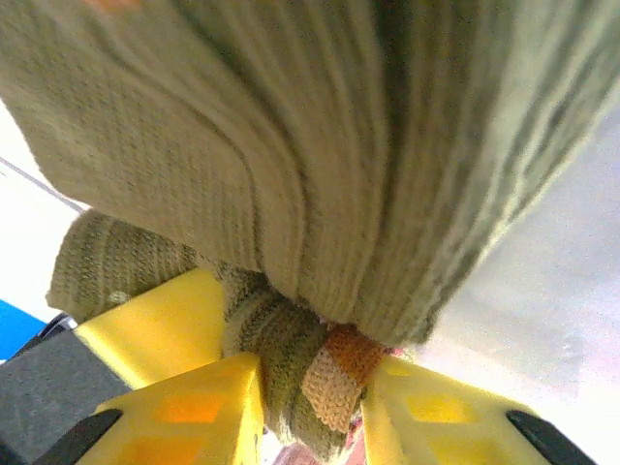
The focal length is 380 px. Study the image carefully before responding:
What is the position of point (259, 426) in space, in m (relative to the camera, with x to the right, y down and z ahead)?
(-0.011, 0.043, 0.083)

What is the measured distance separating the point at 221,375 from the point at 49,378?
4.9 centimetres

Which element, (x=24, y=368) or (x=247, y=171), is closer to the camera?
(x=247, y=171)

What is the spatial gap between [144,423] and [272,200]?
0.142 feet

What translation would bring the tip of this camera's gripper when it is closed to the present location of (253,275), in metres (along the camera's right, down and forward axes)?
(-0.016, -0.022, 0.005)

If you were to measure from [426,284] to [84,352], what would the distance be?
0.083 metres

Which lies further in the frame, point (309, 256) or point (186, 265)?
point (186, 265)

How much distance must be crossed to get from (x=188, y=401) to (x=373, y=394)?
3.6 centimetres

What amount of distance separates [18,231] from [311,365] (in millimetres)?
593

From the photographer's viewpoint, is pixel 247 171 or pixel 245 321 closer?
pixel 247 171

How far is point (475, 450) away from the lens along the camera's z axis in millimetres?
60

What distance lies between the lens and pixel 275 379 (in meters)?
0.087

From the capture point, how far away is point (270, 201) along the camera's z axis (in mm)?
74

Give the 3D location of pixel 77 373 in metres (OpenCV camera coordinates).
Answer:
(-0.056, 0.034, 0.092)

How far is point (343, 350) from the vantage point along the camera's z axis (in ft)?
0.286

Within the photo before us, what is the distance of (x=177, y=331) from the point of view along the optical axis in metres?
0.096

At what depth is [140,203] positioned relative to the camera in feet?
0.283

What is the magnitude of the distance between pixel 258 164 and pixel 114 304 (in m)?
0.061

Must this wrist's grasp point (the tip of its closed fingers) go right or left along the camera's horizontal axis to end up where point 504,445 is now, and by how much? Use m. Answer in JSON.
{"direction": "right", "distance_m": 0.027}

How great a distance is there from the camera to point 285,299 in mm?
95

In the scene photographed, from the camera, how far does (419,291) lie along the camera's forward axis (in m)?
0.073

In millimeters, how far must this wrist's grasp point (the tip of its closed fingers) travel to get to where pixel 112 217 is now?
63

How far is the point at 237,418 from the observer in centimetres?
6.2

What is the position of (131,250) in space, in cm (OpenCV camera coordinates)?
(-4.6, 0.5, 9.9)
